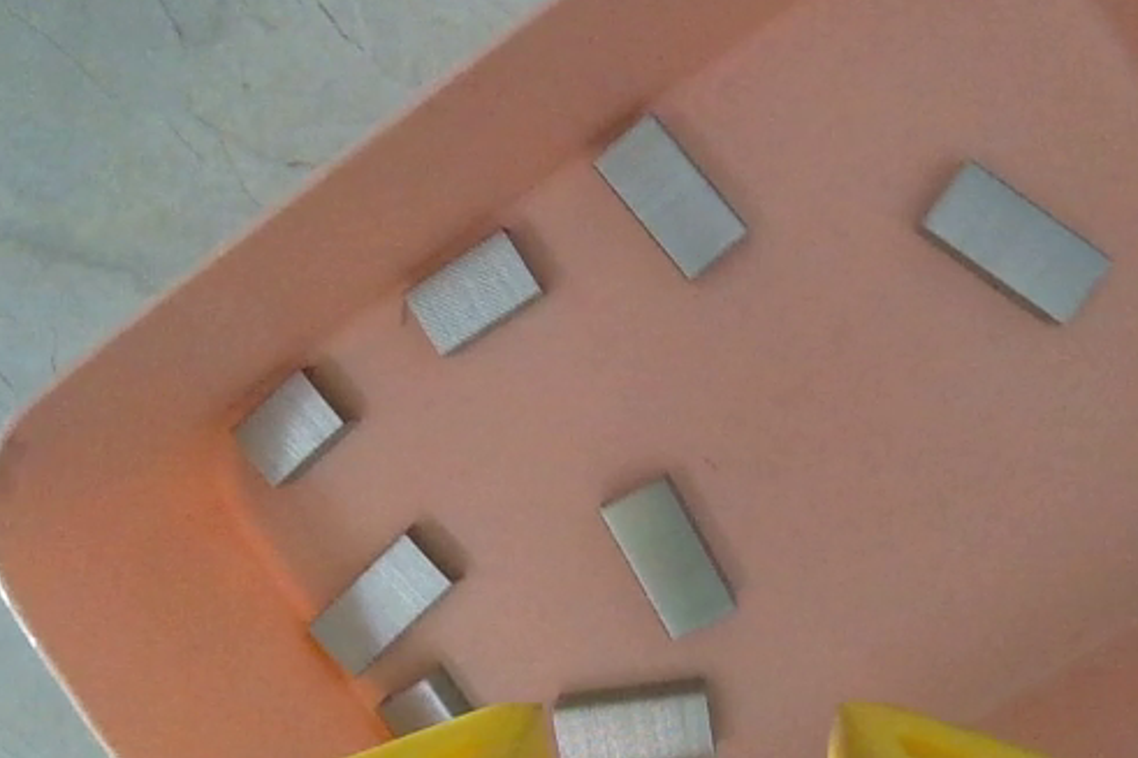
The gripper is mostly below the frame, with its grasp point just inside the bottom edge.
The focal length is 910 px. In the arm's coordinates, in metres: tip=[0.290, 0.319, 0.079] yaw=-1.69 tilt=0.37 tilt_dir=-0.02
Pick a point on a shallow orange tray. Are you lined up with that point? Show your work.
Shallow orange tray: at (983, 499)
Where the gripper would land: (697, 585)
Offset right in the image ≈ 0.048 m
Offset up in the image ≈ 0.014 m
Image right, in the arm's axes = (cos(yaw), sin(yaw)) = (cos(-1.69), sin(-1.69)) = (-0.119, -0.993)
Image up, in the arm's axes = (-sin(yaw), cos(yaw)) = (0.993, -0.119)
Move = offset right × image right + offset up × image up = 0.048 × (-0.119, -0.993) + 0.014 × (0.993, -0.119) = (0.008, -0.049) m
Target = tip + move = (0.290, 0.319) + (0.008, -0.049) = (0.298, 0.270) m
Length of the move = √(0.008² + (-0.049)²) = 0.050 m
Lined up (within 0.02 m)? 0.050 ≥ 0.02, so no
